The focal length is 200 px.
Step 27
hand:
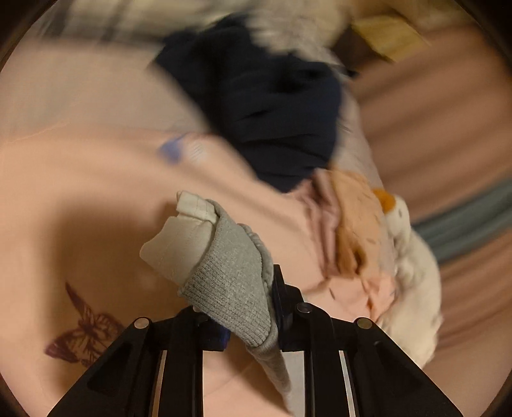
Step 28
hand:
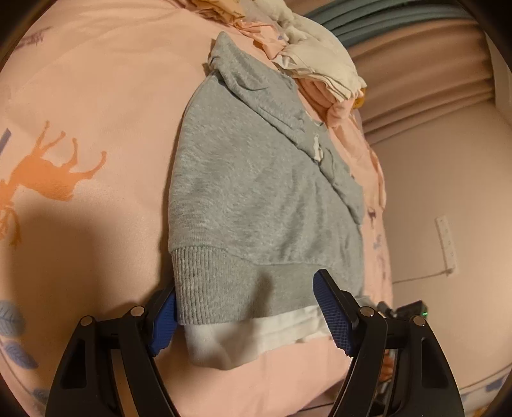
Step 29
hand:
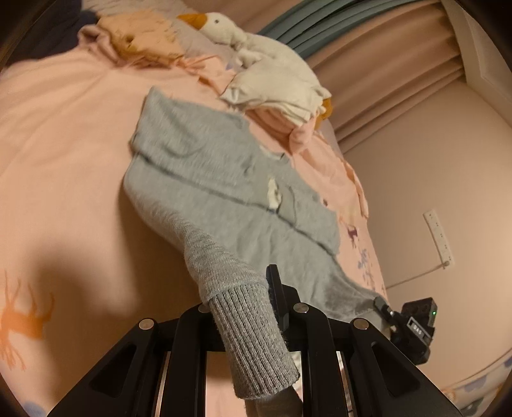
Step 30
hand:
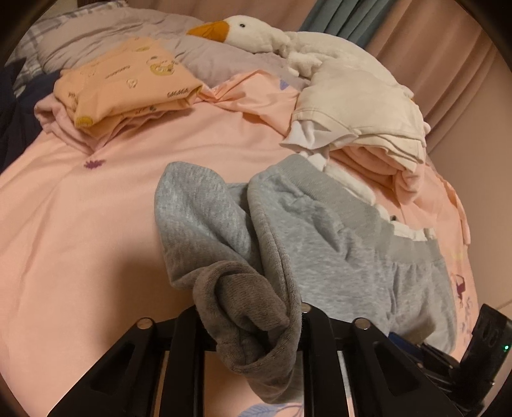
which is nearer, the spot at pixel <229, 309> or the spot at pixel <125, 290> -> the spot at pixel <229, 309>
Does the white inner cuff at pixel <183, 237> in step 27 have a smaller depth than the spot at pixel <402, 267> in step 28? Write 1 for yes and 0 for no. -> 1
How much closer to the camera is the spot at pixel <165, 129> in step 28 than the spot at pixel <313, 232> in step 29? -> 11.1 inches
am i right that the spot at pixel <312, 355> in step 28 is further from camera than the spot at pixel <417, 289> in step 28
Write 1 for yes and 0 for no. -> 0
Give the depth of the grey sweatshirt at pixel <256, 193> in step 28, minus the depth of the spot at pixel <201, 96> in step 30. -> -3.8 inches
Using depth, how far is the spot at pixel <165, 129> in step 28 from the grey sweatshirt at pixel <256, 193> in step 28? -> about 3.7 inches
